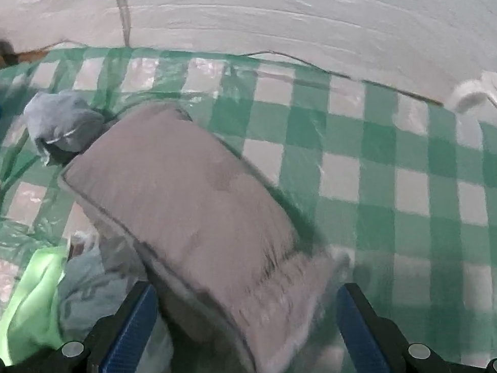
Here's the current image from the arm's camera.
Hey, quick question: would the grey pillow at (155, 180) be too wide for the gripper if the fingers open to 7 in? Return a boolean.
false

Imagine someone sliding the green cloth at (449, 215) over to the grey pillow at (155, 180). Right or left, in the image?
left

